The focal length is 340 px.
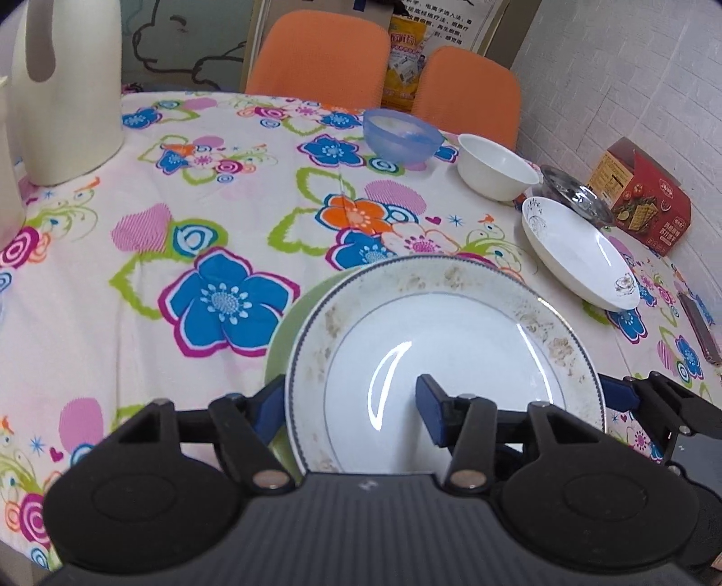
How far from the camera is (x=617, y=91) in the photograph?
0.642 metres

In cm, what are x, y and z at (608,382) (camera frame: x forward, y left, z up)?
(15.8, -13.9, -4.9)

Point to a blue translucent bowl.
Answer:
[401,136]

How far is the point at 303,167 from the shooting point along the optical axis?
1.039 feet

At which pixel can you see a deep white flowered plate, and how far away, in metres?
(578, 252), 0.378 metres

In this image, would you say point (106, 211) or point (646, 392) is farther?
point (106, 211)

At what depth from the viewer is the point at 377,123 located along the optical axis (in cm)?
39.3

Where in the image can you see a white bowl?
(497, 166)

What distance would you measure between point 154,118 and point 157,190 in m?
0.190

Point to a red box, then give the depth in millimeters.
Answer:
(640,194), 463 millimeters

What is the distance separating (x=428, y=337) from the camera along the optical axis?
0.183 m

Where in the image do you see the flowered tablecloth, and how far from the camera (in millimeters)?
[136, 203], 221 millimeters

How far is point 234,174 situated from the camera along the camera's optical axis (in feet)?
0.917

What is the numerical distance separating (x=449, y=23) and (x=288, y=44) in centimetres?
77.1

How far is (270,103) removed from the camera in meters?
0.423

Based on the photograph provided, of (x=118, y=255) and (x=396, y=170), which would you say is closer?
(x=118, y=255)

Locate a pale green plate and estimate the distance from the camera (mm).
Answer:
[283,342], 178 mm

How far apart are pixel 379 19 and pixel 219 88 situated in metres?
0.760

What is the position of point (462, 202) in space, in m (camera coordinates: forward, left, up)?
(0.361, -0.102, 0.111)

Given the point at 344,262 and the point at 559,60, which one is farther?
the point at 559,60

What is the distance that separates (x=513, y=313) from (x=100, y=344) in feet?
0.818

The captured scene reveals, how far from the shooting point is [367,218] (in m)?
0.286

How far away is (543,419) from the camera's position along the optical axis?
84 millimetres
